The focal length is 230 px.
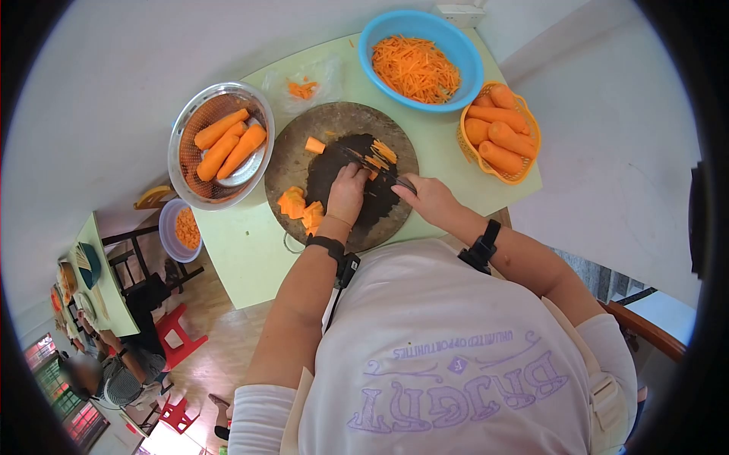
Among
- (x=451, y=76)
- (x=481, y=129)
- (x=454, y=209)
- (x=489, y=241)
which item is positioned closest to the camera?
(x=489, y=241)

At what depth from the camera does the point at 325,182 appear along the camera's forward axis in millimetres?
508

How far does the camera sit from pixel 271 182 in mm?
499

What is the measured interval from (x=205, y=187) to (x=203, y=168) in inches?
1.85

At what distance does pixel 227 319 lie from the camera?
1.302m

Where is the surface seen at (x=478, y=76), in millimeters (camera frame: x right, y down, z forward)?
(296, -337, 405)

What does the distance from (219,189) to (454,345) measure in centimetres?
57.9

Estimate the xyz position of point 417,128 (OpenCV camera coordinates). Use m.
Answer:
(0.169, -0.236, 0.550)

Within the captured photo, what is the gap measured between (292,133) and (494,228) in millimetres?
446

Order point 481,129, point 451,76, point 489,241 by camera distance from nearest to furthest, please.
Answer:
1. point 489,241
2. point 481,129
3. point 451,76

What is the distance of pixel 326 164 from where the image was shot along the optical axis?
0.500m

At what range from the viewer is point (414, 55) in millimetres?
406

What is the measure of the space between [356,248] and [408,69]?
41.2cm

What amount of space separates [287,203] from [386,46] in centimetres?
43.5

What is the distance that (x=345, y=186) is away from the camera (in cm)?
42.6

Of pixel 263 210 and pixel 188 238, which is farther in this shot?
pixel 188 238

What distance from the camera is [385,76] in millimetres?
453

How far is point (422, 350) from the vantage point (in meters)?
0.167

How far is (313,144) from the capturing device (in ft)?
1.574

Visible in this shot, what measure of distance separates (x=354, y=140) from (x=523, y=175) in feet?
1.386

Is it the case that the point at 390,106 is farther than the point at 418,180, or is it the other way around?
the point at 390,106

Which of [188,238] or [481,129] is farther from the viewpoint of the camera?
[188,238]

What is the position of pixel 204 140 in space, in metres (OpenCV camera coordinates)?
(-0.361, -0.195, 0.463)
